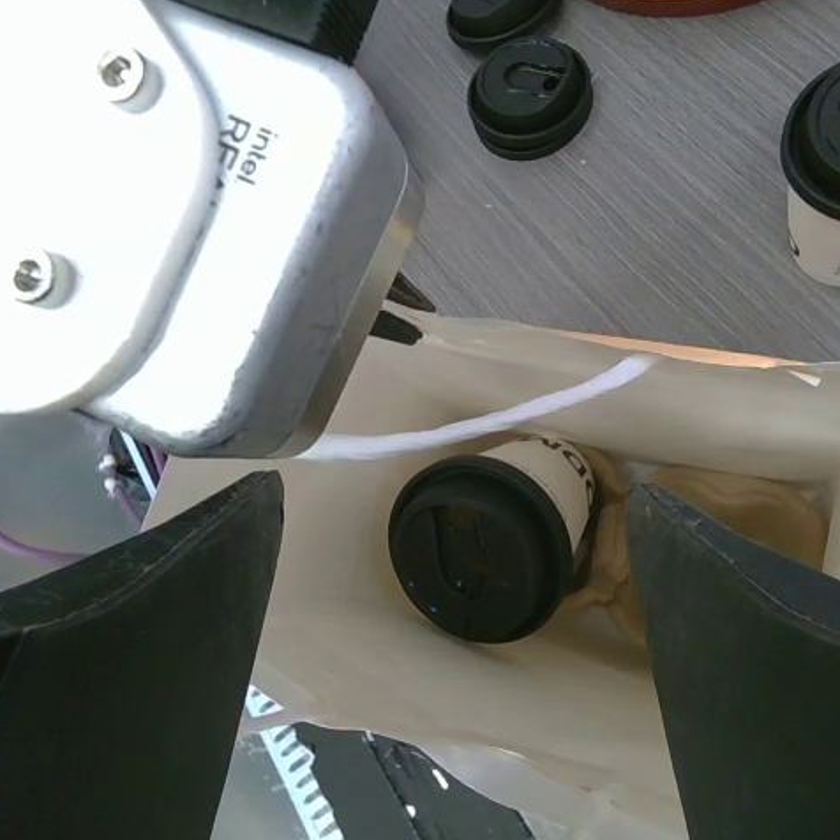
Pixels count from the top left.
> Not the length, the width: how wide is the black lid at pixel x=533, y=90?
8.7 cm
